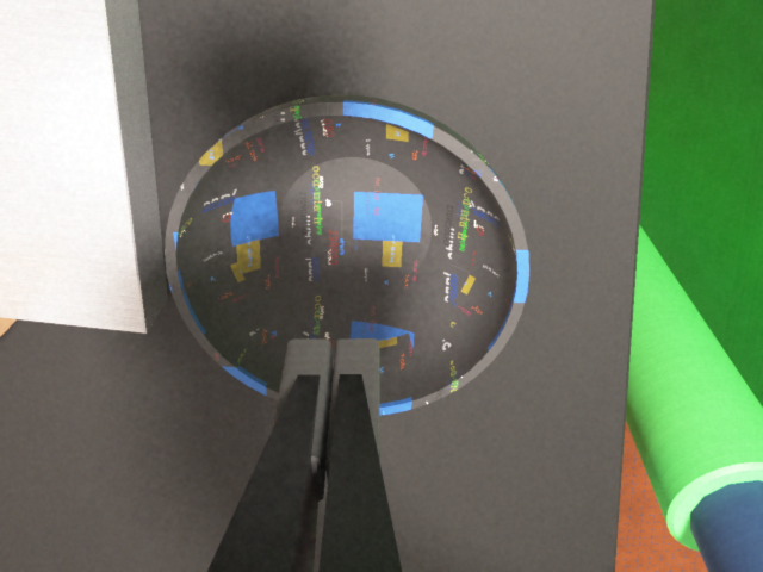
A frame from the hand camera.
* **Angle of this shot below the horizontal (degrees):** 58
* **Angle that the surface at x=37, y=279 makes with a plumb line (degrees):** 90
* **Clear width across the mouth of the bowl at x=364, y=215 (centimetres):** 15.0
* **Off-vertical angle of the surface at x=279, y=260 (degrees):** 59
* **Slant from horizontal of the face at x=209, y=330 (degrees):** 85
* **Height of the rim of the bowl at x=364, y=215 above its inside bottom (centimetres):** 5.2
